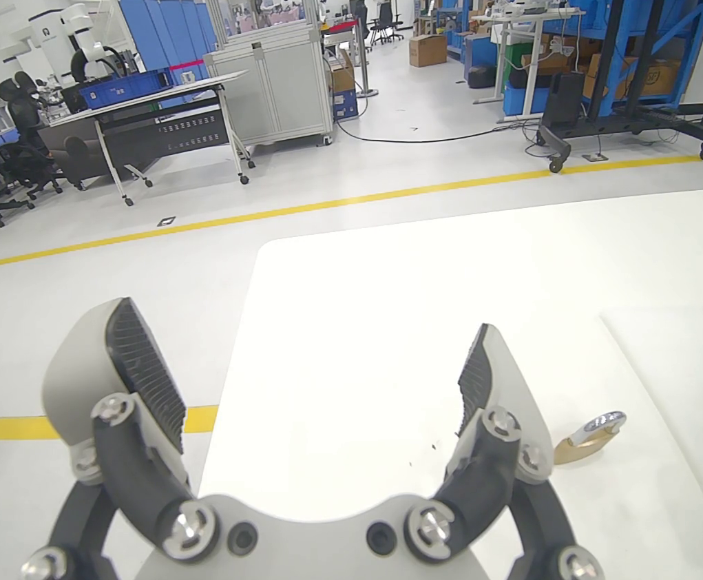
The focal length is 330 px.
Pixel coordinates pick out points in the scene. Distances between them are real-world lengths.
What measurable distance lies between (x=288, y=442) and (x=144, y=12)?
26.598 ft

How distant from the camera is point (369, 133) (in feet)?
11.138

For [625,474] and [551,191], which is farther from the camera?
[551,191]

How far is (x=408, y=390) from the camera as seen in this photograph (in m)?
0.322

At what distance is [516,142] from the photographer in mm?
2713

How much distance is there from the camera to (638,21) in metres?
2.274

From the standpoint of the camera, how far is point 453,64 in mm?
5301

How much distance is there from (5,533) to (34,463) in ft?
0.839

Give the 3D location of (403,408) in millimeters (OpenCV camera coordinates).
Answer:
(49, 111, 308)

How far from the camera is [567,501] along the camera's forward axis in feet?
0.788

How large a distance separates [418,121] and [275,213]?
77.80 inches

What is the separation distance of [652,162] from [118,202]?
4.321 metres

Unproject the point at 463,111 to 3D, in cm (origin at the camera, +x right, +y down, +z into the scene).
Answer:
(113.2, -180.8, 351.3)

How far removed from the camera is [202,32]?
6.324 m

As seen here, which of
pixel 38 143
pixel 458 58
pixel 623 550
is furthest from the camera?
pixel 458 58

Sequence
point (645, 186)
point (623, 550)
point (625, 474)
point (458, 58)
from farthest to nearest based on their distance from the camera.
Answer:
point (458, 58), point (645, 186), point (625, 474), point (623, 550)

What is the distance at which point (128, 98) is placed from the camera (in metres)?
2.484

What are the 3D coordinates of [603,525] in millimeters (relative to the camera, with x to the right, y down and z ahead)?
(182, 168, 226)

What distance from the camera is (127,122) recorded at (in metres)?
2.659

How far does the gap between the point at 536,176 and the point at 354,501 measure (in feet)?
8.175

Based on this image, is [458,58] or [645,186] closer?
[645,186]

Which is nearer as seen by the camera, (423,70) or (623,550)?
(623,550)

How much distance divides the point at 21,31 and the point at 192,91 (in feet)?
8.434
